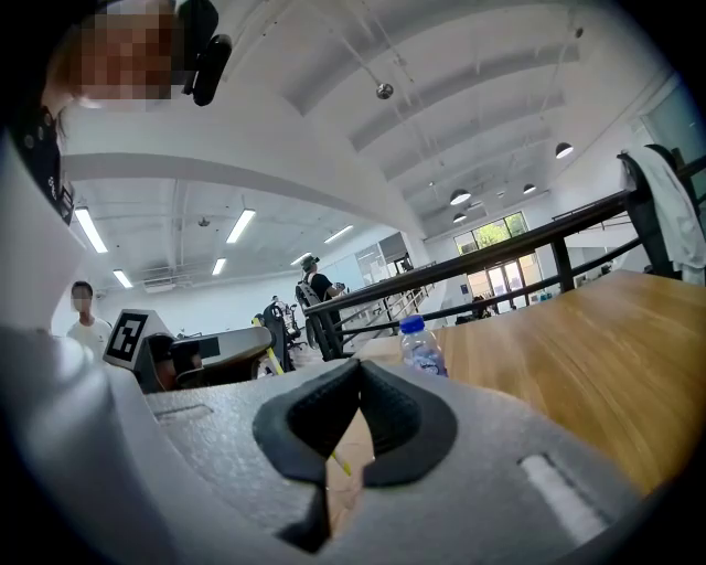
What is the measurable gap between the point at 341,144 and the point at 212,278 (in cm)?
613.2

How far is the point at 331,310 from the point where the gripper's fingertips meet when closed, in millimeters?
1124

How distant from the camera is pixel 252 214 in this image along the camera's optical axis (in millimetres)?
2674

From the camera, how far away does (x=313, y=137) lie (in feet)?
6.49

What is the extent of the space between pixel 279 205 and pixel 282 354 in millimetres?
3967

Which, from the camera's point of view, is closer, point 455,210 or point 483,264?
point 483,264

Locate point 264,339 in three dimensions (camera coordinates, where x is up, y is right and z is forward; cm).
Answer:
(-6.3, -9.5, 15.4)

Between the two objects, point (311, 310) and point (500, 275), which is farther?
point (500, 275)

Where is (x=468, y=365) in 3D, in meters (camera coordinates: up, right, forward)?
(-0.233, 0.298, 0.365)

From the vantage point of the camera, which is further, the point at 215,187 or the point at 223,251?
the point at 223,251

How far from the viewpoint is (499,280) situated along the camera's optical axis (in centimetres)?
628.3

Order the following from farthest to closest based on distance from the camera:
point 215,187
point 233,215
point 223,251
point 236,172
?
point 223,251 > point 233,215 > point 215,187 > point 236,172

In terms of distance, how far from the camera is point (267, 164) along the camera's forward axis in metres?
1.26

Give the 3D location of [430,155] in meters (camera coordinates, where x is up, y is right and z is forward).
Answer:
(3.342, 2.029, 3.706)

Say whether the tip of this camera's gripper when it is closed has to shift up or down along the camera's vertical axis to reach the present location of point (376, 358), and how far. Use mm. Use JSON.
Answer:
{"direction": "down", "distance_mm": 271}

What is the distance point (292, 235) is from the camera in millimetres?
5681

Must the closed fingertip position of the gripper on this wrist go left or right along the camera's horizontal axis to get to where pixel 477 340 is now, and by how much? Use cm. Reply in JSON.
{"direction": "right", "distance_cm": 40.4}

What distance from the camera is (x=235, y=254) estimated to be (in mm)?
5321

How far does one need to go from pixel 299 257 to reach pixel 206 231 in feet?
12.64

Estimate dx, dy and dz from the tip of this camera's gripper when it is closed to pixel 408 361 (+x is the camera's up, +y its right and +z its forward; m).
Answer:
(-0.084, 0.094, 0.145)

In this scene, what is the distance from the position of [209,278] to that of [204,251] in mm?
1242

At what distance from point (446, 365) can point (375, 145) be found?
4186mm

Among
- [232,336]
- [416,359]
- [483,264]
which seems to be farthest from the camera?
[483,264]

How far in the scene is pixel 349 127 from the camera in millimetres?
2577

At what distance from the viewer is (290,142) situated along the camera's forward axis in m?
1.56

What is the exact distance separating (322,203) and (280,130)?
1040mm

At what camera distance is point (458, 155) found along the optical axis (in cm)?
363.6
